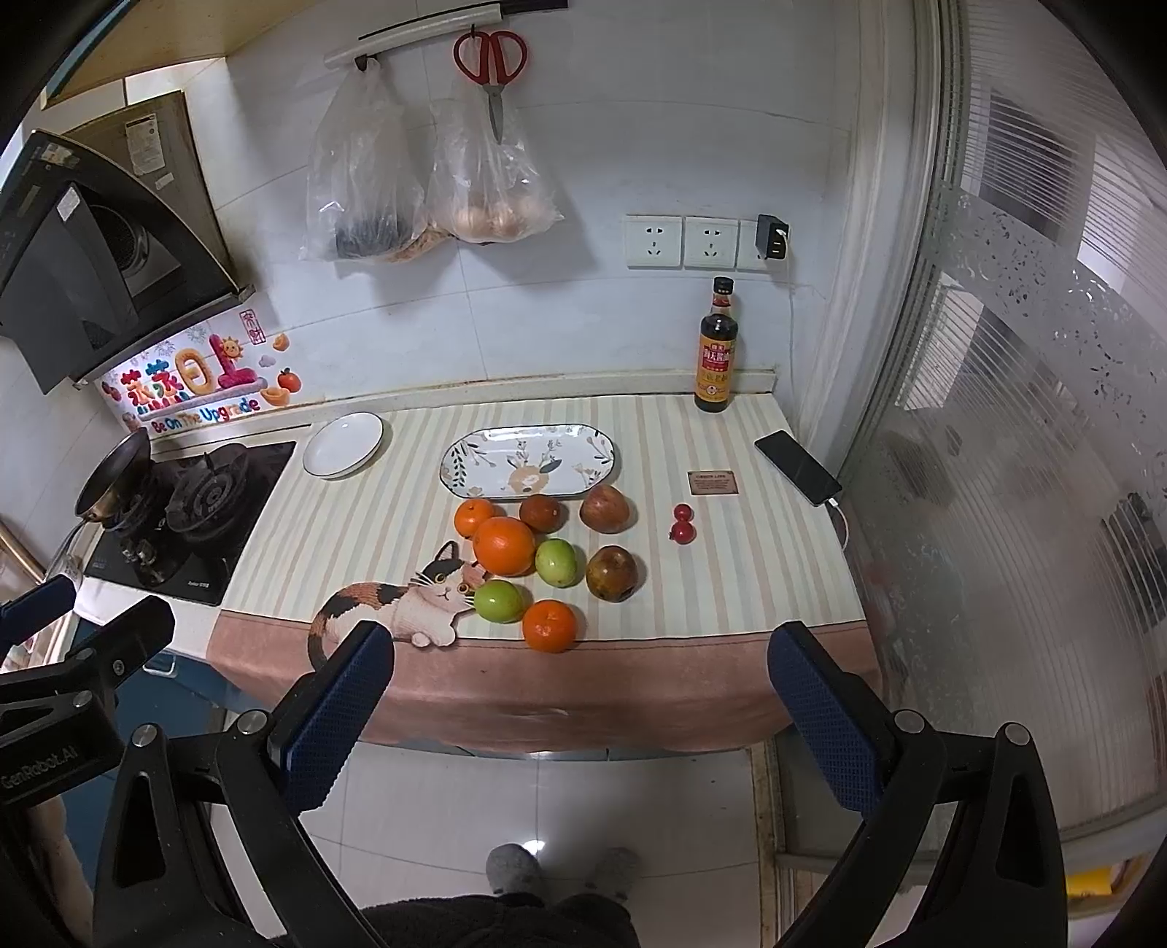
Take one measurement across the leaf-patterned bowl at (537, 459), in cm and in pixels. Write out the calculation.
Actual size ≈ 27.5 cm
Opposite edges: (440, 466), (613, 457)
Apparent size = √((613 - 440)² + (466 - 457)²) = 173 px
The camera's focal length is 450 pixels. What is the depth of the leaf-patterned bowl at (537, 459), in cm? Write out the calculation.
Distance from the camera = focal length · actual size / apparent size = 450 · 27.5 / 173 = 71.5 cm
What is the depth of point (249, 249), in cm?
54.9
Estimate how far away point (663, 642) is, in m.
0.51
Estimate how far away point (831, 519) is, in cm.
60.3
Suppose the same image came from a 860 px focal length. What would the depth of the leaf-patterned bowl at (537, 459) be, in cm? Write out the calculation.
Distance from the camera = focal length · actual size / apparent size = 860 · 27.5 / 173 = 136.7 cm
